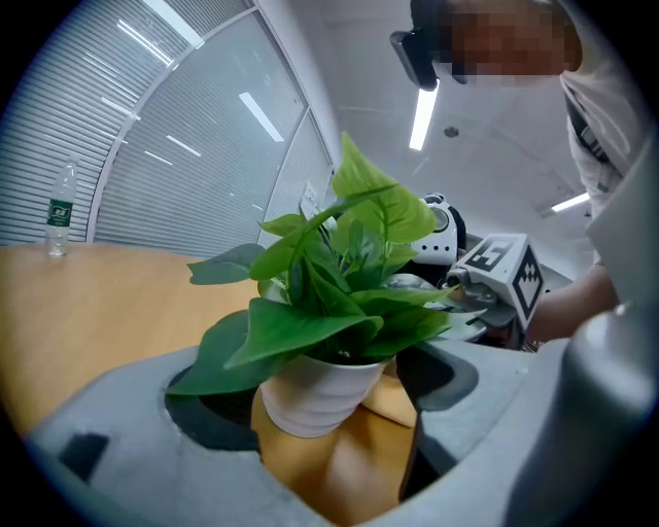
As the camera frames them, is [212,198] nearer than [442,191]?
Yes

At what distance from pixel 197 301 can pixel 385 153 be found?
3.612 meters

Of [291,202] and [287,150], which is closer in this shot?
[287,150]

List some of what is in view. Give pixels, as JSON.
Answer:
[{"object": "flower pot", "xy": [310, 386]}]

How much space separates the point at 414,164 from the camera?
272.5 cm

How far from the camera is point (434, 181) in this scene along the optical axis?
2.809 m

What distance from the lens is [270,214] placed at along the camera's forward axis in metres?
1.323

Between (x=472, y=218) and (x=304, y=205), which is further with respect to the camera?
(x=472, y=218)

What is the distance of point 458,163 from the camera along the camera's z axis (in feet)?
7.120

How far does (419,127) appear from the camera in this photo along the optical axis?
153.1cm

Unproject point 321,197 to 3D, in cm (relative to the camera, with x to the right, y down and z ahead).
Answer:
(-14.0, -97.7, 229.2)

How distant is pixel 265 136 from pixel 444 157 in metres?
3.054

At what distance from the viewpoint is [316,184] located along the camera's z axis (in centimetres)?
203.6

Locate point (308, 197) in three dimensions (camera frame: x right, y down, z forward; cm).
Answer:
(-28.8, -81.2, 189.7)

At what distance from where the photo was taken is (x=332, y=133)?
198.3cm

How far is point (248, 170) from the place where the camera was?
3.144ft

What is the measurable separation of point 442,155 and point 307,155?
2.501m

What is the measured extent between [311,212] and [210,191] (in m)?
1.414
